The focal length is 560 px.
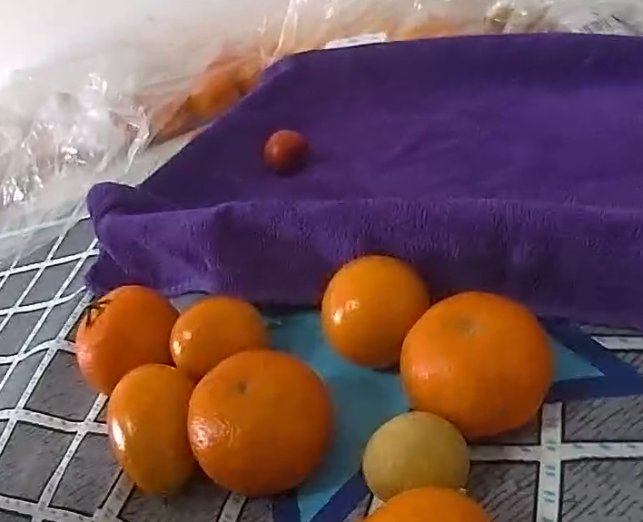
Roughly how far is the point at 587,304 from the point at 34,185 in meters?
0.402

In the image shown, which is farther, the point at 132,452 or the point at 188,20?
the point at 188,20

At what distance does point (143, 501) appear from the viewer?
15.5cm

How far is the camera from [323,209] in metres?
0.186

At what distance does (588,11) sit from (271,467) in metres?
0.338

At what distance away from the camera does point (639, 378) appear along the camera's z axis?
0.447 ft

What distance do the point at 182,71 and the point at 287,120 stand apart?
0.151 m

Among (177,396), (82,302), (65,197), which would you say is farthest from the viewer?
(65,197)

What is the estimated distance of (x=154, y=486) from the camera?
14.8cm

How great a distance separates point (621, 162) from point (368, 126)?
0.474ft

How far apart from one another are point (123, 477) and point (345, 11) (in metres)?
0.377

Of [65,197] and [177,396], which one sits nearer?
[177,396]

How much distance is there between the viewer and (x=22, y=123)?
2.236ft

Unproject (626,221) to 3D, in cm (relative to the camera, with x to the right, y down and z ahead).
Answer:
(8.2, -1.4, 13.9)

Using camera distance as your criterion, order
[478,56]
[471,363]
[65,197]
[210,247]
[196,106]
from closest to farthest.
[471,363] < [210,247] < [478,56] < [65,197] < [196,106]

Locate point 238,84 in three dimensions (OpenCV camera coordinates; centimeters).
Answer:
(-7.4, -15.3, 46.3)

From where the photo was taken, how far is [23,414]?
211mm

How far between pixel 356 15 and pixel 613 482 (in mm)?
395

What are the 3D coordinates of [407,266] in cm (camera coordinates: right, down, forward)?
(2.6, 0.2, 16.9)

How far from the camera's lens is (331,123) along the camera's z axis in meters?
0.329

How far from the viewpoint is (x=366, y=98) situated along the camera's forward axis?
344mm

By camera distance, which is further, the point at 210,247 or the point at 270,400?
the point at 210,247

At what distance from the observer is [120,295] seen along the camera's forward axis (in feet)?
0.643
